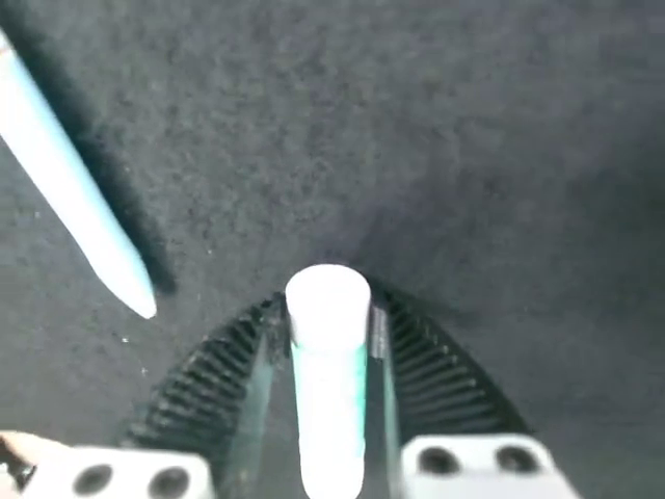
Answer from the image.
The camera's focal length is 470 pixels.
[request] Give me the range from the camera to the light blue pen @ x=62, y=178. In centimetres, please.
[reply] Around 12.2 centimetres.
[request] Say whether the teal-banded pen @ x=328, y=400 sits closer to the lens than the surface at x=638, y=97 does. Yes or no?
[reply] No
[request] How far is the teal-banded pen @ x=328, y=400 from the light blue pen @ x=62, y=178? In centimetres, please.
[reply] approx 9.3 centimetres
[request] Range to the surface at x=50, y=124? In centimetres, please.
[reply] I'd say 11.6 centimetres.
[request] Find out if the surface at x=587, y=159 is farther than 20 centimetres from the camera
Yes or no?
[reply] No
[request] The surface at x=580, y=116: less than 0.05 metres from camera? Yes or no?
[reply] No
